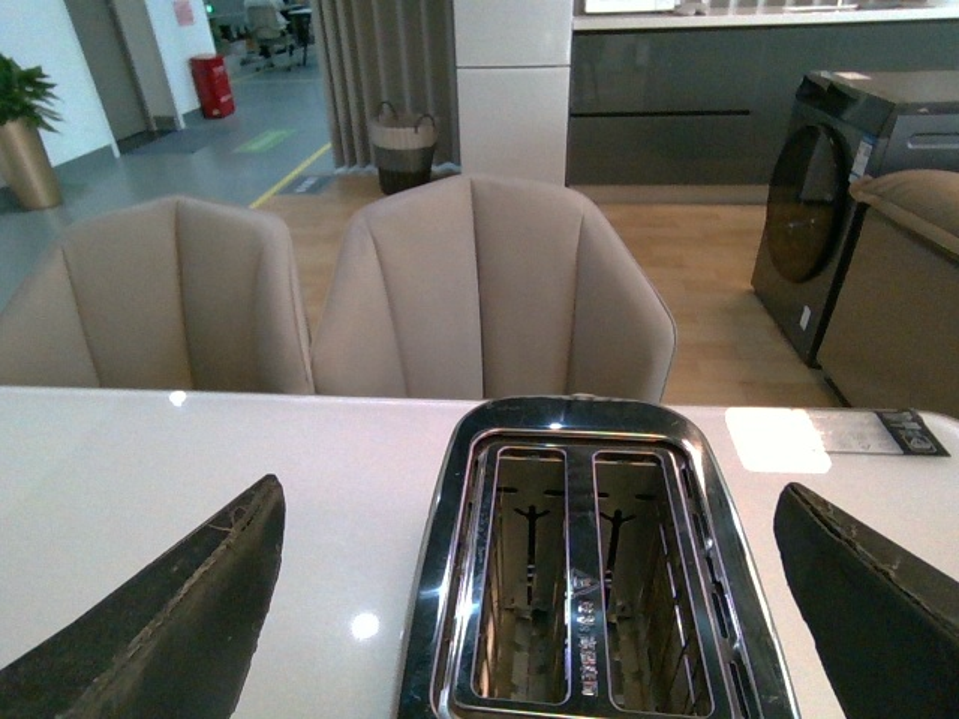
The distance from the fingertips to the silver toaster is 18.5 cm.
